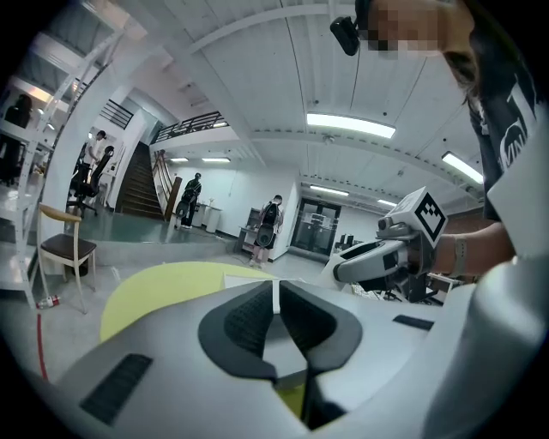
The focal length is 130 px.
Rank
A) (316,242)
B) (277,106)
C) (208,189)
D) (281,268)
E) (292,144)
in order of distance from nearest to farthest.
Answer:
(277,106) → (292,144) → (281,268) → (208,189) → (316,242)

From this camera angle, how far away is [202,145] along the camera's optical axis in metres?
3.182

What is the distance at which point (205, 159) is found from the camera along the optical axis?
148.34 inches

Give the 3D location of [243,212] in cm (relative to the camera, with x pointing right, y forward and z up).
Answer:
(-90.3, 368.5, 17.7)

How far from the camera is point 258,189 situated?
3685 millimetres

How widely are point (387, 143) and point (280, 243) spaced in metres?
3.565

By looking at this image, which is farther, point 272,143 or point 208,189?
point 208,189

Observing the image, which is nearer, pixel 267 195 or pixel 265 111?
pixel 265 111

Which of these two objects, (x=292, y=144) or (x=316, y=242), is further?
(x=316, y=242)

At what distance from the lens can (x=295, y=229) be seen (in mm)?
5613

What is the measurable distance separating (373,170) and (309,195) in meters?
3.036

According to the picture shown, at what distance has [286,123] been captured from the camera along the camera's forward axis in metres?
2.097

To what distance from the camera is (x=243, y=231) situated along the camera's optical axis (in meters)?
3.317

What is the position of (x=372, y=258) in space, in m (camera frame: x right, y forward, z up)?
(0.118, 0.131, -0.048)

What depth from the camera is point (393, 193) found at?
10.315 feet

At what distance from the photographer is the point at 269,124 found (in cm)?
224.3

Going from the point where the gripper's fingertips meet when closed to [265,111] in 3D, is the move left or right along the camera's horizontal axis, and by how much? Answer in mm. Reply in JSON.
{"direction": "left", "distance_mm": 167}

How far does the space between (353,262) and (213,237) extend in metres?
3.349

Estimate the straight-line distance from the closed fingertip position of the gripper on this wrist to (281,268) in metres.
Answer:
3.299

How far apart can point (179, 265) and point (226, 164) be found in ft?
14.301

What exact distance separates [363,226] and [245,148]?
16.797 ft

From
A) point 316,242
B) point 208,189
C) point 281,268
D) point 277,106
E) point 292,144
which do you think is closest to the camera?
point 277,106

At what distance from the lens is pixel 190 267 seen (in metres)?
0.410

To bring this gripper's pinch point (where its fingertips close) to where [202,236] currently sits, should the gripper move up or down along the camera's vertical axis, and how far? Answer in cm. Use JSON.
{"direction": "down", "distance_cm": 36.2}

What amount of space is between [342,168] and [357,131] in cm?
133.6

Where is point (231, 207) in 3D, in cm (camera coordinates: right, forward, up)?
(-130.1, 378.7, 33.9)

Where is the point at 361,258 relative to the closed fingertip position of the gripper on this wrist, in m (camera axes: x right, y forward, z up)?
(0.098, 0.027, 0.004)
